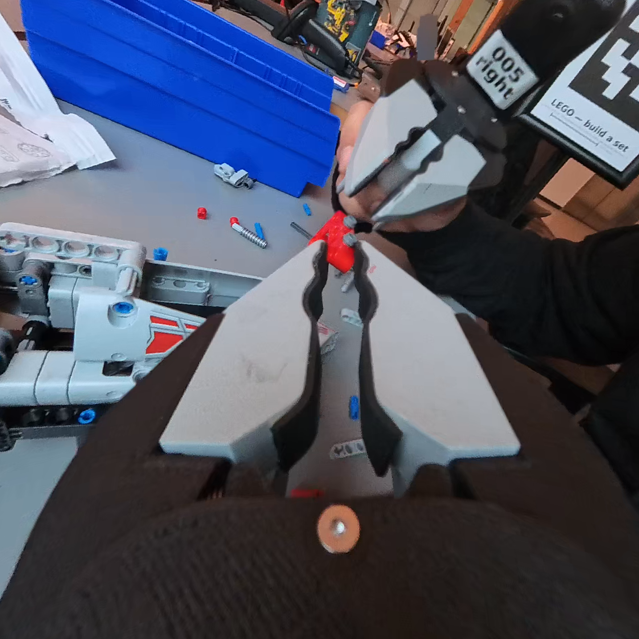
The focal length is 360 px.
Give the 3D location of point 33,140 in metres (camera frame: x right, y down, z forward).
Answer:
(-0.208, -0.133, 0.264)

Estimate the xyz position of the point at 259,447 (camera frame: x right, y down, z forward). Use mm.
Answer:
(-11, 23, 70)

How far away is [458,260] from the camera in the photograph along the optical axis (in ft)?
1.13

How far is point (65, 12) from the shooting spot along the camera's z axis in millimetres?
278

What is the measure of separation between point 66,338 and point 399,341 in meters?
0.13

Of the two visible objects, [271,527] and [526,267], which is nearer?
[271,527]

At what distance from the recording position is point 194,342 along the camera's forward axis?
0.09 metres

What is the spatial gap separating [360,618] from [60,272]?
13.2 centimetres

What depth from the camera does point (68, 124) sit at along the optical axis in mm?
283

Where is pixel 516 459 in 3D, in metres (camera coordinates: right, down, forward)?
(0.035, 0.024, 0.064)

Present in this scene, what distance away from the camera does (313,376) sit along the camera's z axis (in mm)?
80

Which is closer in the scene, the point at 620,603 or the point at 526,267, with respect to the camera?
the point at 620,603

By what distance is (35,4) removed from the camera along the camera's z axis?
0.28 m

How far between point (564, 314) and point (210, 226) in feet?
1.17

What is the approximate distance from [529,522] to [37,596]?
6.8 cm

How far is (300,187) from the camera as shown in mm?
390

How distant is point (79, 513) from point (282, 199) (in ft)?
1.20

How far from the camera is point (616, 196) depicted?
4.10 m

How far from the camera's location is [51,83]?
1.064ft

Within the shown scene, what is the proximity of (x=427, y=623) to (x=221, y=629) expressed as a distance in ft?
0.08
